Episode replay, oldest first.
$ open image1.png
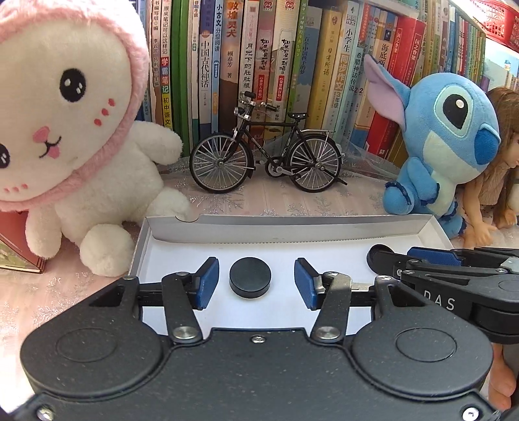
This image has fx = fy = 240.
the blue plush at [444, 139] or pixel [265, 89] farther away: pixel [265, 89]
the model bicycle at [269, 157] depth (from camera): 27.2 cm
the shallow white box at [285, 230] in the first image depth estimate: 21.2 cm
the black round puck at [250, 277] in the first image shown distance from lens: 18.4 cm
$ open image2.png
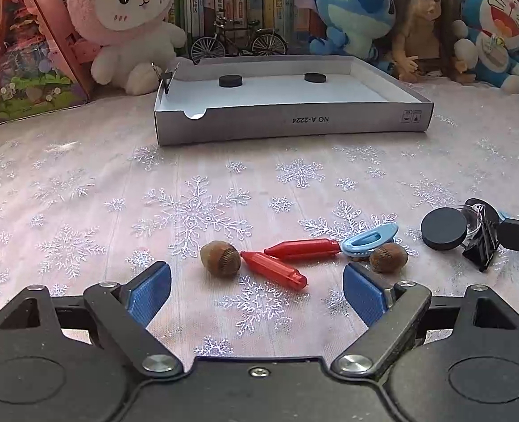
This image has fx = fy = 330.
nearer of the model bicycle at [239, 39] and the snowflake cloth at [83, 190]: the snowflake cloth
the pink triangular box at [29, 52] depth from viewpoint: 35.3 cm
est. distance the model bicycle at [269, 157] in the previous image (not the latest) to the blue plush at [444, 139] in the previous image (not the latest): 19.3 cm
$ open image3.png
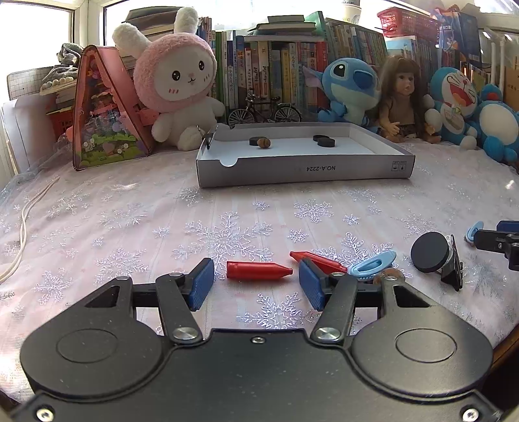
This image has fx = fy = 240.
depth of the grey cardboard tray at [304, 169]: 28.4 cm
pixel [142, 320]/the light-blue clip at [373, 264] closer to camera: pixel [142, 320]
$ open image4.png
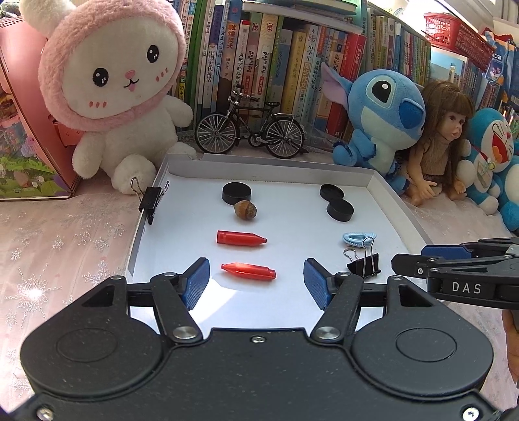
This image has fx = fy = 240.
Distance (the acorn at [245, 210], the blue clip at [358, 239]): 12.6 cm
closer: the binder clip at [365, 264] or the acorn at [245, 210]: the binder clip
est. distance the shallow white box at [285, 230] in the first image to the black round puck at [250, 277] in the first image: 5.4 cm
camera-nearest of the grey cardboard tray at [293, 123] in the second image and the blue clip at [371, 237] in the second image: the blue clip
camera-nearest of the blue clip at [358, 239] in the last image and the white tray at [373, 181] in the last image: the blue clip
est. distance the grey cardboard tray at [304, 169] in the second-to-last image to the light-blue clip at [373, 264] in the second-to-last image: 15.6 cm
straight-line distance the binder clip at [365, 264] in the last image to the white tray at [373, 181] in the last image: 17.2 cm
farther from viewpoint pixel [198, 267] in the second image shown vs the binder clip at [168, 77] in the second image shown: the binder clip at [168, 77] in the second image shown
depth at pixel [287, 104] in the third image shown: 55.6 cm
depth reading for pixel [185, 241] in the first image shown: 20.9 cm
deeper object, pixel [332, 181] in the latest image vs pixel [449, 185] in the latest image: pixel [449, 185] in the latest image
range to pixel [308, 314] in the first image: 17.4 cm
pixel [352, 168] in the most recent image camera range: 32.9 cm
